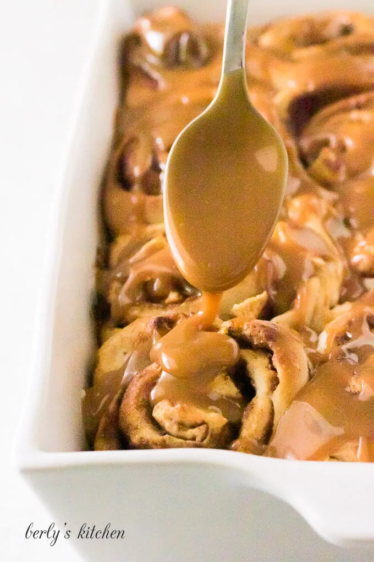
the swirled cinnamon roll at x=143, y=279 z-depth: 33 cm
